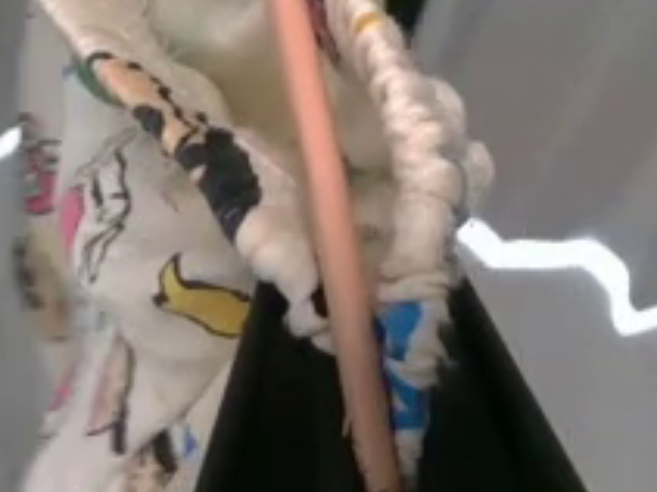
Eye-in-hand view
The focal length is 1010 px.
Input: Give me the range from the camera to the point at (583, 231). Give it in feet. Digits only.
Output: 5.0
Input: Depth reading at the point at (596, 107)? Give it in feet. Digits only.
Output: 4.4
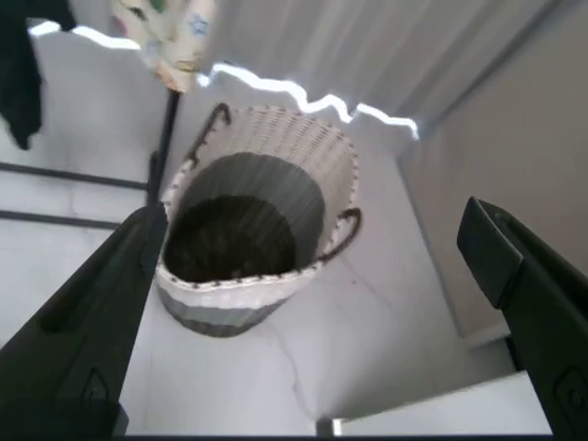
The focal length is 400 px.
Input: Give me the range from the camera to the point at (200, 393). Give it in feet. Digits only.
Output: 3.0
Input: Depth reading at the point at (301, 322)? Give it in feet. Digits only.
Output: 3.7
